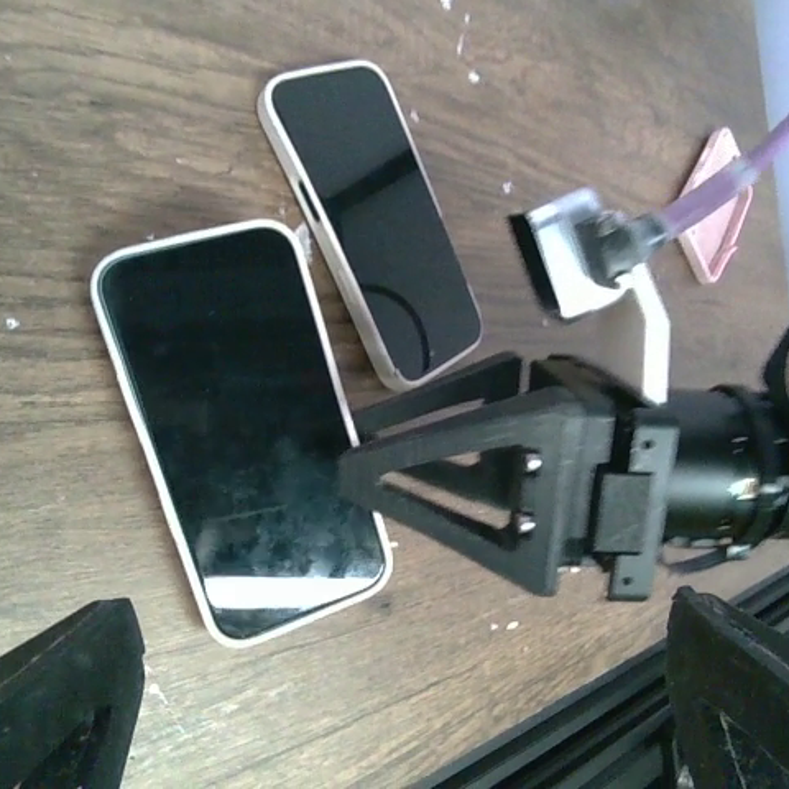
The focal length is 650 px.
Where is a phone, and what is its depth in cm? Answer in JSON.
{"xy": [207, 313], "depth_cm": 24.2}
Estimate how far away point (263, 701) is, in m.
0.258
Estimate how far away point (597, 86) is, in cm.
47.1
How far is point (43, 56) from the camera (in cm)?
22.6
